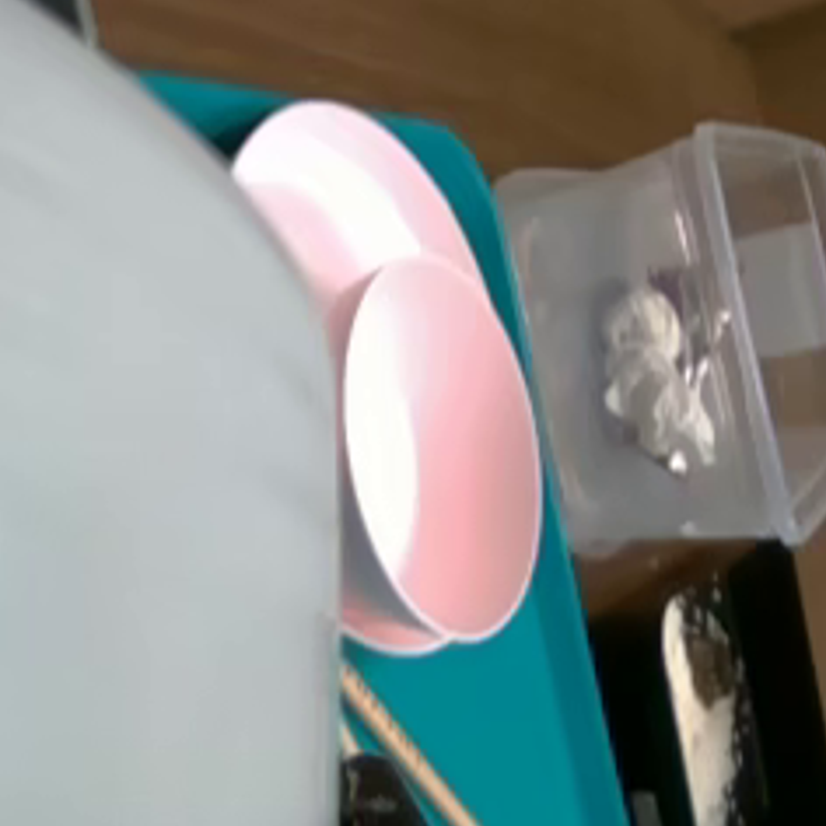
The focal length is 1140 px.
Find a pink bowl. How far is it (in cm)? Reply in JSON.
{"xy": [435, 414], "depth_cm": 40.1}
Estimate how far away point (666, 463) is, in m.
0.51
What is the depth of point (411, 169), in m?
0.42
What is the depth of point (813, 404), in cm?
73.9
